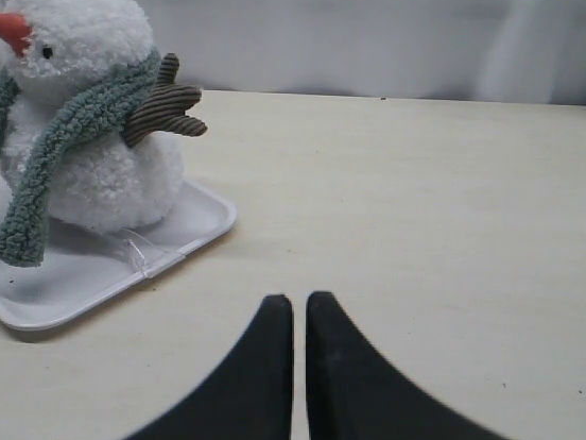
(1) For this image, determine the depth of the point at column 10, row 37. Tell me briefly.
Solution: The depth of the point at column 10, row 37 is 34.4 cm.
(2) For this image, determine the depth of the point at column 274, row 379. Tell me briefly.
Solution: The depth of the point at column 274, row 379 is 7.9 cm.
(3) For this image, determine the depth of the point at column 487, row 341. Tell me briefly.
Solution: The depth of the point at column 487, row 341 is 36.6 cm.
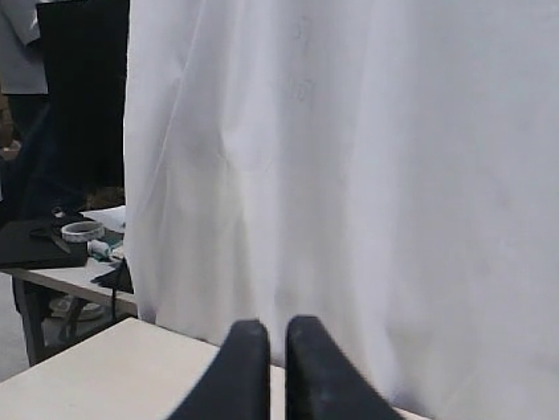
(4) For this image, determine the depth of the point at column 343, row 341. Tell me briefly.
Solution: The depth of the point at column 343, row 341 is 85.4 cm.
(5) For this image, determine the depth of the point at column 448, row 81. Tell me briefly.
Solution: The depth of the point at column 448, row 81 is 69.6 cm.
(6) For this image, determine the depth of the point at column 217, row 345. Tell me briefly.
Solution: The depth of the point at column 217, row 345 is 100.2 cm.
